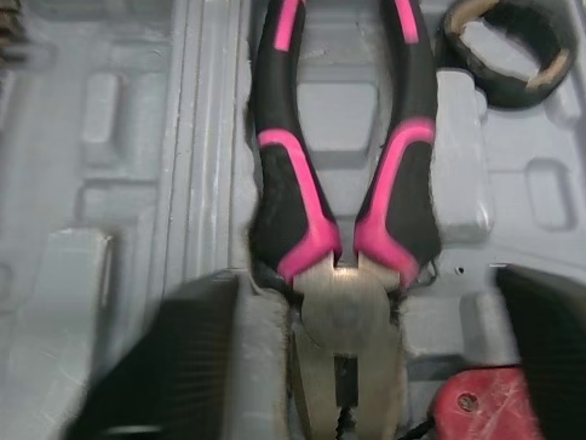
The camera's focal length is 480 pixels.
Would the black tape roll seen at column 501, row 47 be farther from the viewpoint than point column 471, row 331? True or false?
True.

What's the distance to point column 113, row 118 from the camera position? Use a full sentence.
Point column 113, row 118 sits 14.6 cm from the camera.

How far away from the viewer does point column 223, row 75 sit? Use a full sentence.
From where the picture was taken, point column 223, row 75 is about 14.2 cm away.

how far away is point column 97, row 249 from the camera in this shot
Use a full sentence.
Point column 97, row 249 is at a depth of 12.3 cm.

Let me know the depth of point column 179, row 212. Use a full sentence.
The image puts point column 179, row 212 at a depth of 12.5 cm.

